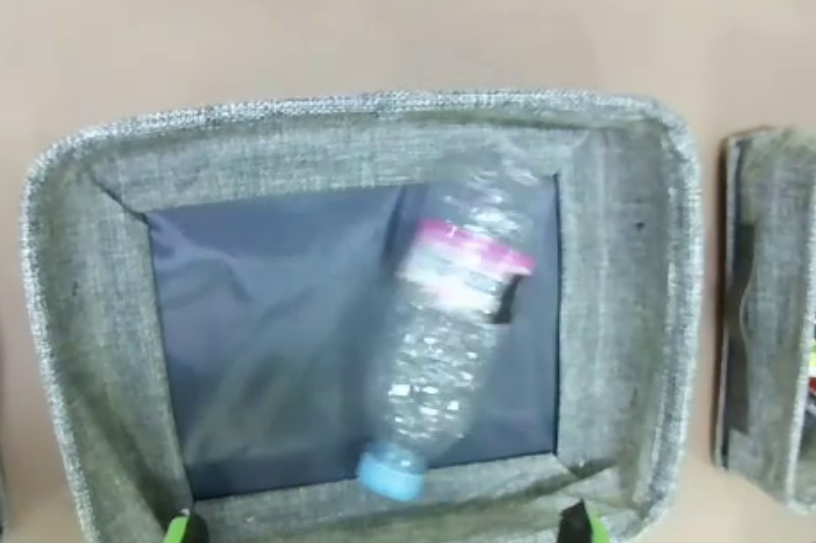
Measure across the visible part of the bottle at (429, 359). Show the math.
Real size ≈ 19.4 cm
Edges: (379, 492), (511, 146)
Apparent size = sqrt((511 - 379)^2 + (492 - 146)^2) = 370 px
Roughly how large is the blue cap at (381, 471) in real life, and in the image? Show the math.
Real size ≈ 3.5 cm
Edges: (358, 466), (422, 480)
Apparent size = sqrt((422 - 358)^2 + (480 - 466)^2) = 66 px
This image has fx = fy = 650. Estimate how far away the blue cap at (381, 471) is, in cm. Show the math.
Distance = focal length * real size / apparent size = 650 * 3.5 / 66 = 34.5 cm
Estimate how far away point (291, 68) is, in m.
0.296
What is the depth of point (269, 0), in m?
0.285
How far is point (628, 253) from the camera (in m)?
0.314
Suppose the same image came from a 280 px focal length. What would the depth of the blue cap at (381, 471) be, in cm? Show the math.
Distance = focal length * real size / apparent size = 280 * 3.5 / 66 = 14.8 cm
